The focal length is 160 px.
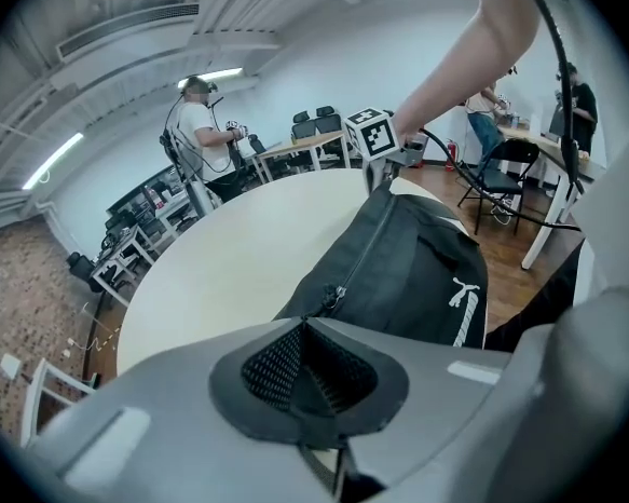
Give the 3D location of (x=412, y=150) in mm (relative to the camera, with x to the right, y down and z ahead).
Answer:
(199, -196, 262)

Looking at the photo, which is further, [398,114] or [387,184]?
[387,184]

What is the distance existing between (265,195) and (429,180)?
7.297 ft

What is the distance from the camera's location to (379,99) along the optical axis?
1.919 meters

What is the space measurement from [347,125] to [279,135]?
4.401 m

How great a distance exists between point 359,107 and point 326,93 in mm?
732

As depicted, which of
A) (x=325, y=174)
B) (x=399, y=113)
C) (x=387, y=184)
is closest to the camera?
(x=399, y=113)

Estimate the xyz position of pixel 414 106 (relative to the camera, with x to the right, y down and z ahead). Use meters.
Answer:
(0.172, -0.235, 0.185)

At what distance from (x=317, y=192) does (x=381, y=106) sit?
2.823m

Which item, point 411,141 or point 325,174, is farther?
point 325,174

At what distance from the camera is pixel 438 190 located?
5.321 ft

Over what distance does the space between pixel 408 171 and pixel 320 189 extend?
7.764 feet

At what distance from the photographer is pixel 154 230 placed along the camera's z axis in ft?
9.510

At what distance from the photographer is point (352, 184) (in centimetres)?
53.7

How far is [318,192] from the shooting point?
55.3 cm

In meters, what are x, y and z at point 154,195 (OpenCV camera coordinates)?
(-1.952, -0.649, 1.385)

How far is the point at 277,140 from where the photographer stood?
368.8cm

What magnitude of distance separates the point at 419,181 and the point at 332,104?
2196mm

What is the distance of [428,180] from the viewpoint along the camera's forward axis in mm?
1830

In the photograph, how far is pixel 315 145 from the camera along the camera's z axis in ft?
5.574

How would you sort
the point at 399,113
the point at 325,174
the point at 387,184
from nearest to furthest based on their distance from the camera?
1. the point at 399,113
2. the point at 387,184
3. the point at 325,174

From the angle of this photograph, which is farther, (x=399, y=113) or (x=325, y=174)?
(x=325, y=174)

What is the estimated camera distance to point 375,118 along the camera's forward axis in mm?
209
